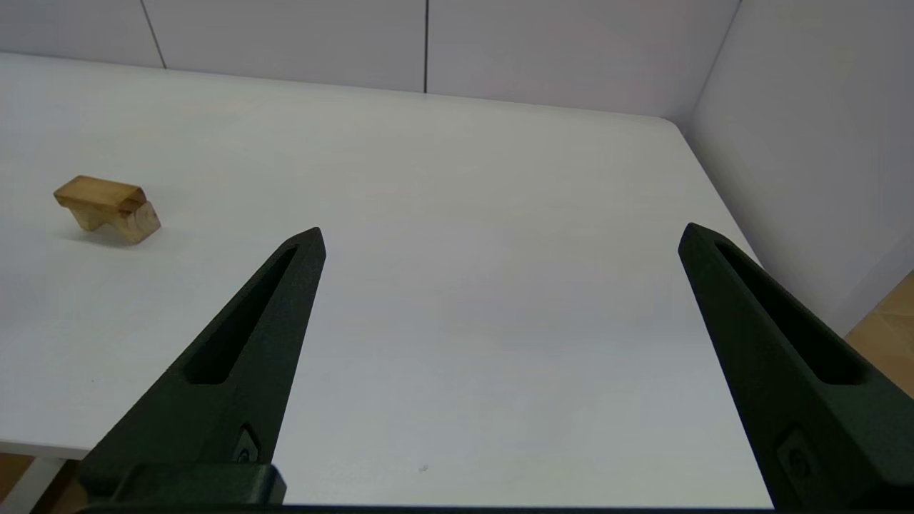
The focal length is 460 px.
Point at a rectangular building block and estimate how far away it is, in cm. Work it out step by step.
Position in the image: (101, 191)
Opposite edges: (102, 226), (114, 181)
Size in the image = √((114 - 102)² + (226 - 181)²) = 47 px
Physical size ≈ 4.0 cm
Distance = focal length · physical size / size in the image = 460 · 4.0 / 47 = 39.1 cm
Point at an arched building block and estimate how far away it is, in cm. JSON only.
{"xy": [136, 220], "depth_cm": 38.2}
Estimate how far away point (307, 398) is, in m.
0.292
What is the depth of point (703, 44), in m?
0.593
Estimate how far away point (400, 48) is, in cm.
62.5
